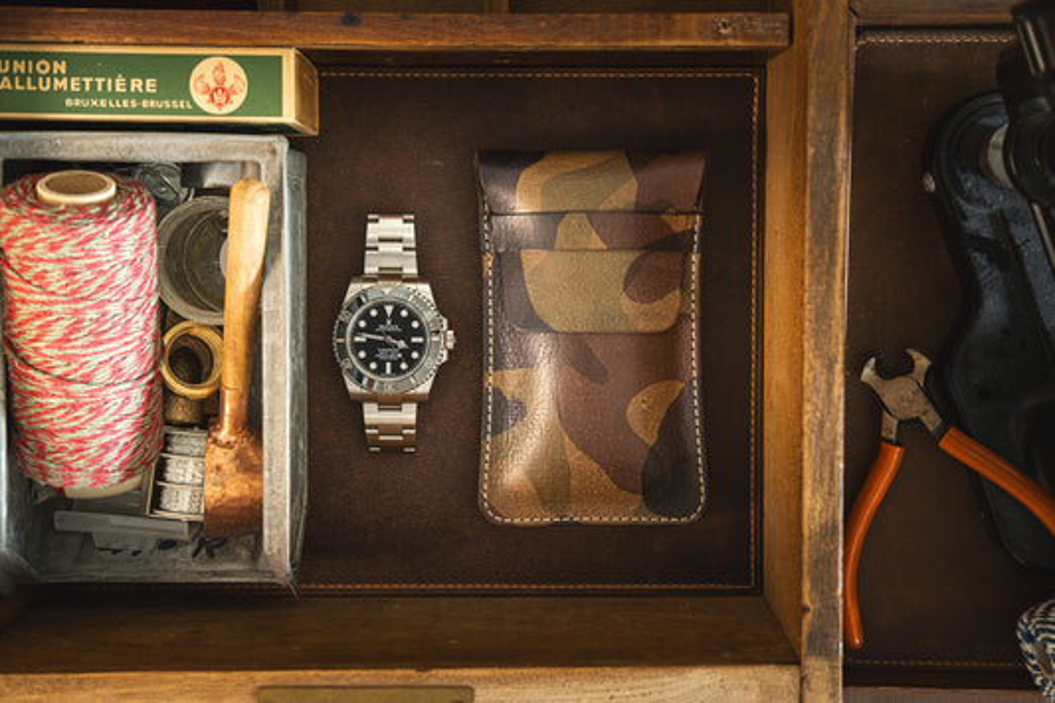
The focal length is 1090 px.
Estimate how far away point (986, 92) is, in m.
0.40
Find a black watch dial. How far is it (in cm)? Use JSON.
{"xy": [386, 339], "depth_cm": 40.9}
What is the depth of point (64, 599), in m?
0.42
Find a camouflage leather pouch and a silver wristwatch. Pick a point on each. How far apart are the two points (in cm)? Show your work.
Camouflage leather pouch: at (592, 337), depth: about 41.2 cm
Silver wristwatch: at (390, 335), depth: about 40.9 cm
Gap across the image: about 7.6 cm
Depth gap = 41.2 - 40.9 = 0.3 cm
Total distance = sqrt(gap across the image^2 + depth gap^2) = sqrt(7.6^2 + 0.3^2) = 7.6 cm
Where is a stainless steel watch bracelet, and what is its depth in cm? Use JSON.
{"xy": [381, 268], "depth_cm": 41.2}
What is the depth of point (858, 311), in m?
0.41
